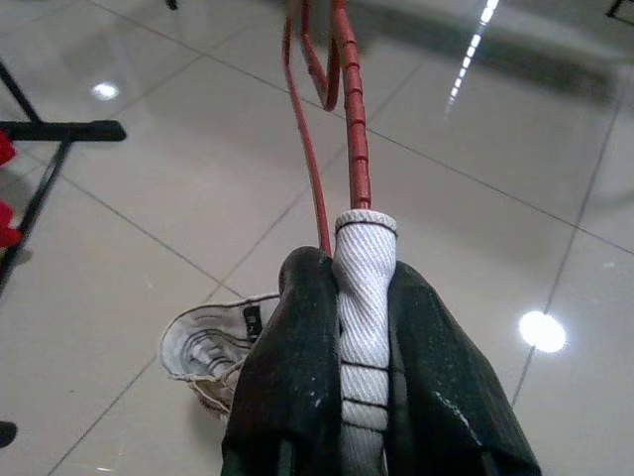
- How much distance separates the camera from pixel (366, 432)?
- 6.2 cm
- In this picture, how far from the camera is pixel (554, 248)?
- 87.9 cm
- please estimate depth for pixel (97, 423)
- 66.9 cm
- what depth is pixel (146, 128) at
- 102.2 cm
- How far away does pixel (259, 346) sit from the point where this was shot?
- 6.7 cm
- Could you estimate how far pixel (615, 113) is from the camera?
- 108.4 cm
